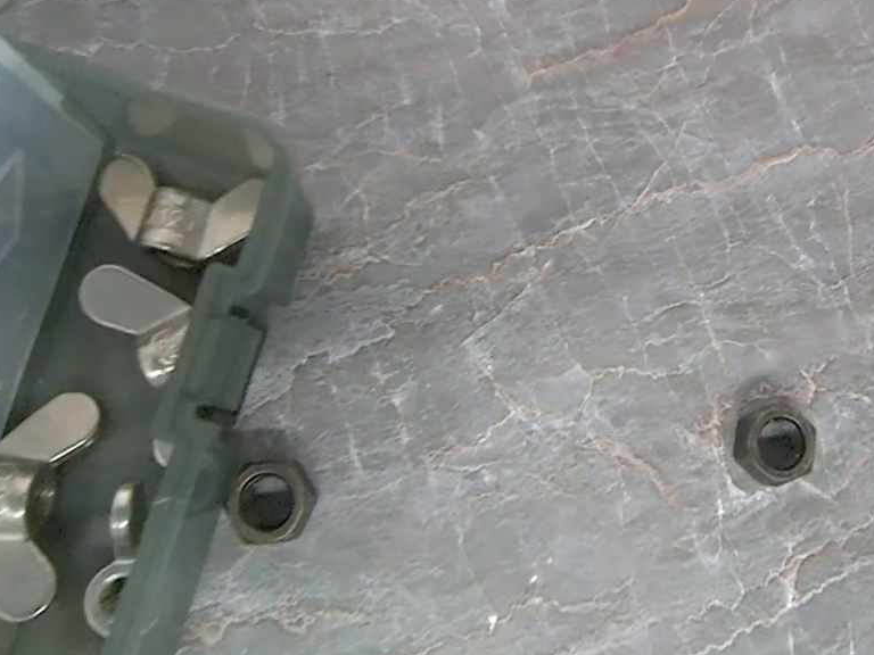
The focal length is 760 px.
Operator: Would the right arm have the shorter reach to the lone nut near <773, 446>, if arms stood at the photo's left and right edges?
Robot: Yes
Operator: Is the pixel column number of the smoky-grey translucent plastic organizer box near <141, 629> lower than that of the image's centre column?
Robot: Yes
